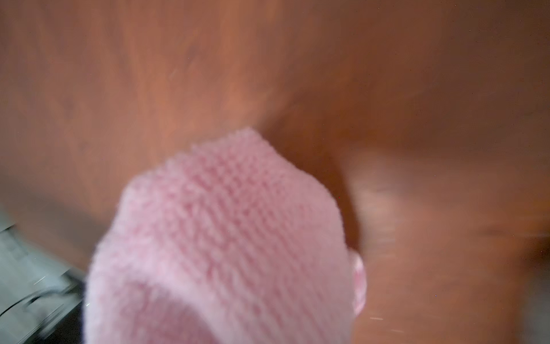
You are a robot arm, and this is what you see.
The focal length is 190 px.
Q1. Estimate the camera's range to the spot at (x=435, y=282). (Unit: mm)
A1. 115 millimetres

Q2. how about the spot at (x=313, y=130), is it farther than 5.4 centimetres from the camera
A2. yes

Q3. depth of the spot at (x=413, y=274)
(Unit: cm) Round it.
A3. 12 centimetres

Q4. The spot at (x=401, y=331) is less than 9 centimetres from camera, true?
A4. no

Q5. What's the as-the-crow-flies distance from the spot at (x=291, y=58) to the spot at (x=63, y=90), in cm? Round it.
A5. 19 centimetres

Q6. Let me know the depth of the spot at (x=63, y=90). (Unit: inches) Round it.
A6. 6 inches

